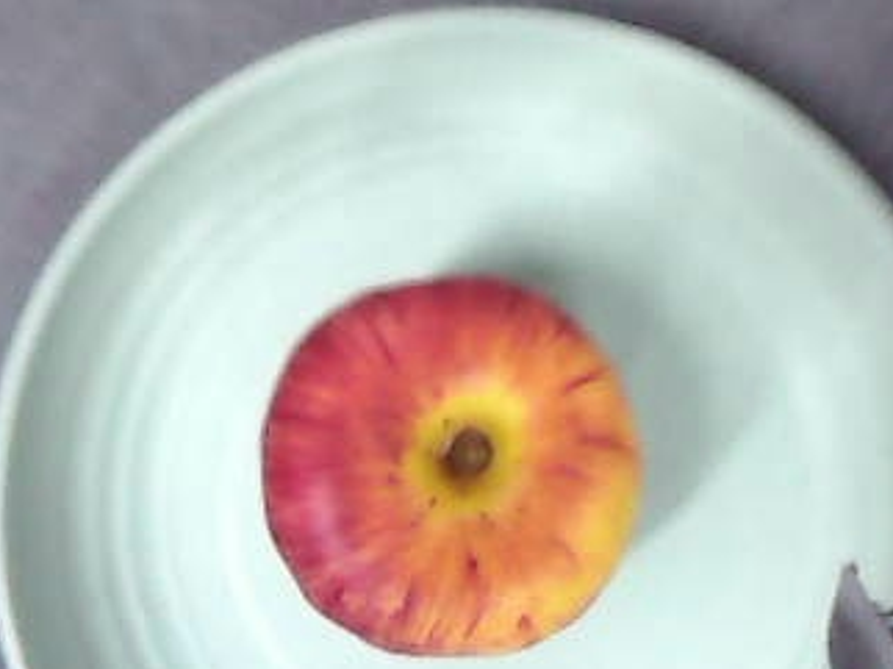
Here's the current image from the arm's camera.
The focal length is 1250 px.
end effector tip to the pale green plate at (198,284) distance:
15 centimeters
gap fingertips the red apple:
8 centimeters
